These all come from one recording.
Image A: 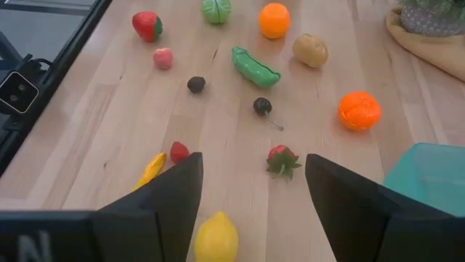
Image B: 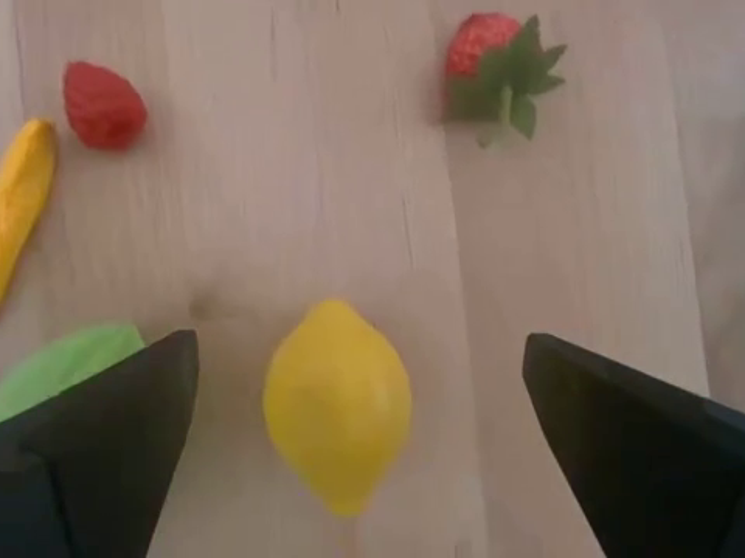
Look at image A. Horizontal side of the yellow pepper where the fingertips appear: right
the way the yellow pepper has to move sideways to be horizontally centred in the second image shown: right.
